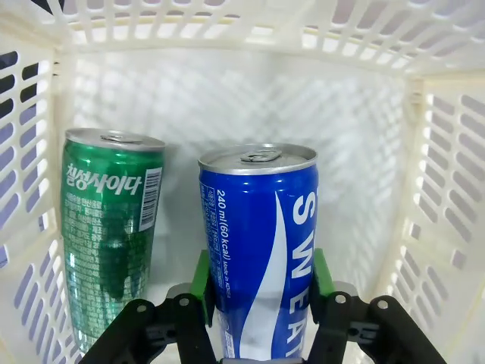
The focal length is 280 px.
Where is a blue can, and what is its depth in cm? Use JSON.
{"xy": [261, 228], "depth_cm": 9.8}
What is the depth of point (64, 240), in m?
0.115
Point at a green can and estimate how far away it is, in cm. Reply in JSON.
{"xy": [110, 228], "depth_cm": 11.2}
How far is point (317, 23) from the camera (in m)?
0.100
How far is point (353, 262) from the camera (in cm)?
18.8
